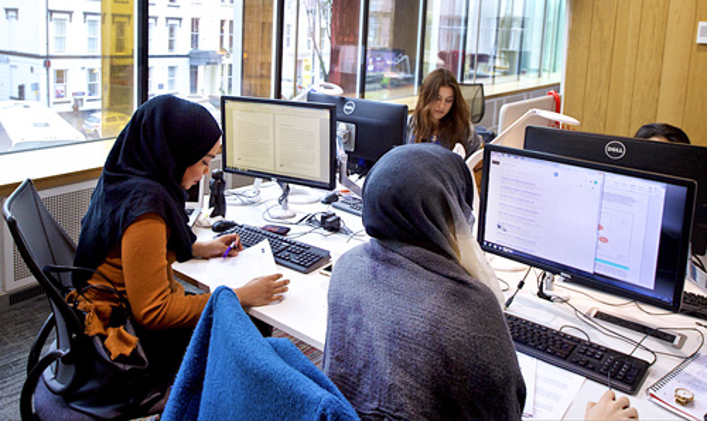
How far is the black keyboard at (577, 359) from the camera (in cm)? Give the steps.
Opposite edges: (509, 329), (644, 380)
Actual size ≈ 35.7 cm
Size in the image = √((644 - 509)² + (380 - 329)²) = 144 px
Focal length ≈ 630 px
Depth = focal length · actual size / size in the image = 630 · 35.7 / 144 = 156.2 cm
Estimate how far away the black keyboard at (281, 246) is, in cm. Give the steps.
Opposite edges: (221, 230), (326, 266)
Actual size ≈ 38.9 cm
Size in the image = √((326 - 221)² + (266 - 230)²) = 111 px
Depth = focal length · actual size / size in the image = 630 · 38.9 / 111 = 220.8 cm
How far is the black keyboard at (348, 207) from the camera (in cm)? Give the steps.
Opposite edges: (330, 204), (361, 213)
Actual size ≈ 14.8 cm
Size in the image = √((361 - 330)² + (213 - 204)²) = 32 px
Depth = focal length · actual size / size in the image = 630 · 14.8 / 32 = 291.4 cm
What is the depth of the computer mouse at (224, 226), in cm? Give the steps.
Opposite edges: (212, 231), (233, 220)
Actual size ≈ 9.0 cm
Size in the image = √((233 - 212)² + (231 - 220)²) = 24 px
Depth = focal length · actual size / size in the image = 630 · 9.0 / 24 = 236.2 cm
